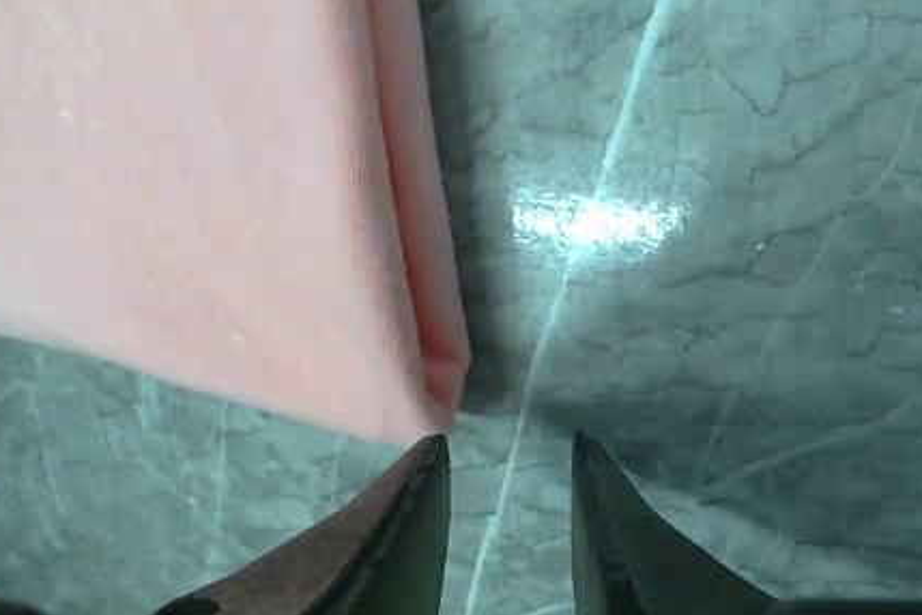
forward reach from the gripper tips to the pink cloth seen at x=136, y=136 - 5 centimetres
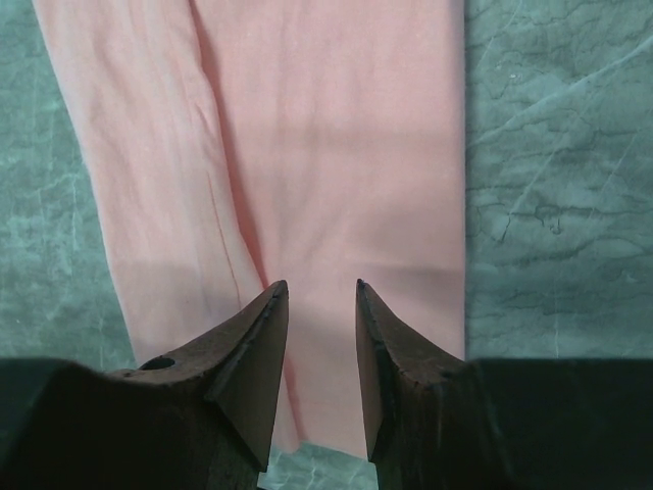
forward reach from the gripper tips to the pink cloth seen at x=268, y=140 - 8 centimetres
